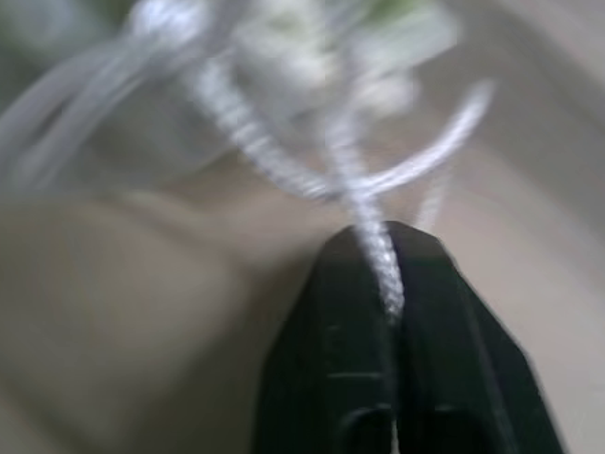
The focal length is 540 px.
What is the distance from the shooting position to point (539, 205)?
0.125 m

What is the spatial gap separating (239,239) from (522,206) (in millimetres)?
67

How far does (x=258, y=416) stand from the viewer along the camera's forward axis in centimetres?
6.3

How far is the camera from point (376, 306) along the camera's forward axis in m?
0.068

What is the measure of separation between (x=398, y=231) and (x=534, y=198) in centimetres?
6.4

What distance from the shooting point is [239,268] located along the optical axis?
0.094 meters

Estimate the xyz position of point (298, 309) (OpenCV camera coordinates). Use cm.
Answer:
(0.0, 1.1, 7.1)

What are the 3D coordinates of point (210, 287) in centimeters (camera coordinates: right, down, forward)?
(-1.5, 1.0, 9.2)

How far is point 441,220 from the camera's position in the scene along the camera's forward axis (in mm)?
109

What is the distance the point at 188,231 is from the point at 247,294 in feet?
0.051

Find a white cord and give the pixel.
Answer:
(350, 178)

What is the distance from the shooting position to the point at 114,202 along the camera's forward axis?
9.2 cm

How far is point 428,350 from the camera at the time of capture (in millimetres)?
63

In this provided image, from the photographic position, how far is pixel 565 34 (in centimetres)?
17.8
